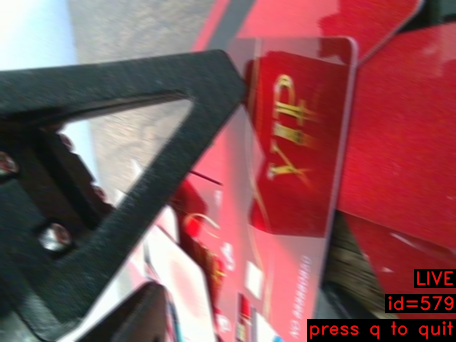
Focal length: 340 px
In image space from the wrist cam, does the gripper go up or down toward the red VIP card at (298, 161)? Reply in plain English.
In the wrist camera image, pointing straight at the red VIP card at (298, 161) requires the gripper to move up.

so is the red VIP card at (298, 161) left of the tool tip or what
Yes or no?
No

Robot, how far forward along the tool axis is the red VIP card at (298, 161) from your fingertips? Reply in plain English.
Ignoring sideways offset, the red VIP card at (298, 161) is ahead of the fingertips along the gripper's pointing direction by 1.2cm.

